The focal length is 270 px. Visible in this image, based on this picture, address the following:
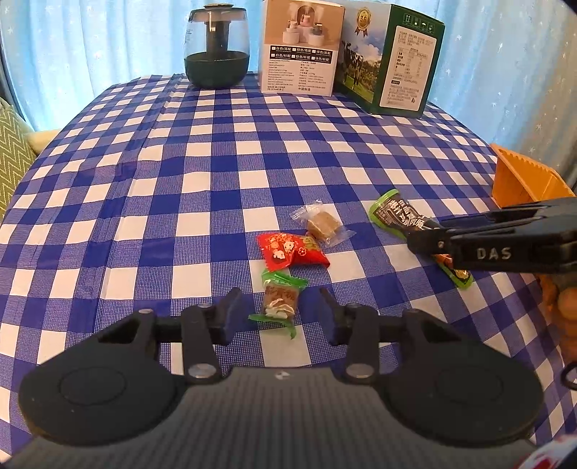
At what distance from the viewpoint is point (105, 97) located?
42.0 centimetres

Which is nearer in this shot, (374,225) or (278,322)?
(278,322)

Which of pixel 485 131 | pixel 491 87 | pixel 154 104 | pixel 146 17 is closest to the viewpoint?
pixel 154 104

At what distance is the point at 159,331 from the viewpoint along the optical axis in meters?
0.083

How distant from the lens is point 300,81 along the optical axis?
0.429m

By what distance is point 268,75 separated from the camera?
0.416 m

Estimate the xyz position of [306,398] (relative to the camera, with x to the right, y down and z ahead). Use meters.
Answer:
(0.006, 0.038, 0.051)

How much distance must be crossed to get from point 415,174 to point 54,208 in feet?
1.347

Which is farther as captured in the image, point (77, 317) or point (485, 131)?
point (485, 131)

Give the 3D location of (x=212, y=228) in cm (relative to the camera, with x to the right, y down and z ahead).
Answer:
(-5.4, 0.0, 21.0)

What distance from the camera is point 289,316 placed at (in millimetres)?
157

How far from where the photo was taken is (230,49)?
1.400 feet

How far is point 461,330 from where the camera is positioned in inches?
6.42

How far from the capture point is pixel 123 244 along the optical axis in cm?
18.9

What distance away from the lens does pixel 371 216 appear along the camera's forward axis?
23.3 centimetres

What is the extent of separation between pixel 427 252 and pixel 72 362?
212 mm

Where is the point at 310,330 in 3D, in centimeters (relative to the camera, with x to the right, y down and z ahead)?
(1.9, 6.4, 16.1)

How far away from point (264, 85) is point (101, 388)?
0.482 m

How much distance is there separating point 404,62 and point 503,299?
377mm

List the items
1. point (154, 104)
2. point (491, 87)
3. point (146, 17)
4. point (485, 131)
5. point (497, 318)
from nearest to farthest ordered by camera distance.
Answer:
point (497, 318) < point (154, 104) < point (146, 17) < point (491, 87) < point (485, 131)

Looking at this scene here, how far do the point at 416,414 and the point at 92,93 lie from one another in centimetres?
108.6

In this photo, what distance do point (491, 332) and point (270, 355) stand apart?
0.181 m

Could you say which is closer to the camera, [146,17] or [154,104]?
[154,104]
